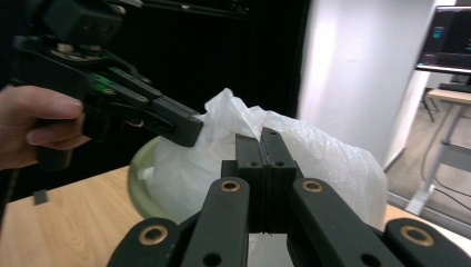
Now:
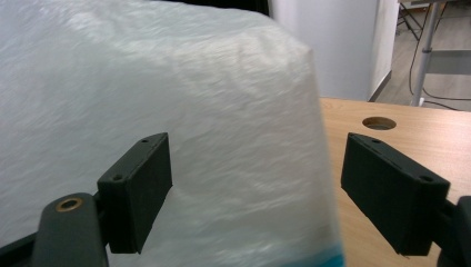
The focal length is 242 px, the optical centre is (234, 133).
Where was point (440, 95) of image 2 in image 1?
[451, 185]
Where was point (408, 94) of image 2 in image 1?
[418, 176]
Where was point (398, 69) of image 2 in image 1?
[411, 147]
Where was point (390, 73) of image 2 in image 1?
[404, 150]
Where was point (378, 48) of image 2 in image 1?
[398, 127]
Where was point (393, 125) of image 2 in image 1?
hidden
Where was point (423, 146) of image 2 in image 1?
out of view
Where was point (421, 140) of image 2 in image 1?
out of view
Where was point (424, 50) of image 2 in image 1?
[443, 142]
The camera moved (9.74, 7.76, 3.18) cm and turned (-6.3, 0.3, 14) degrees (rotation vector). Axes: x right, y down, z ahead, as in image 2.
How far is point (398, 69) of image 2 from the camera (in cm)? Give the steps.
Match in image 1: (411, 147)
Lens distortion: small
Corrected for the turn = (411, 147) rotated by (6.3, -0.3, -14) degrees = (406, 77)
Disparity in x = 406 - 398 = 8 px, too small to triangulate
Depth by eye ≈ 234.8 cm
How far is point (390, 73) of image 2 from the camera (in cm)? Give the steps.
Match in image 1: (404, 150)
Lens distortion: small
Corrected for the turn = (404, 150) rotated by (6.3, -0.3, -14) degrees = (399, 82)
Disparity in x = 399 - 390 = 9 px, too small to triangulate
Depth by eye ≈ 218.2 cm
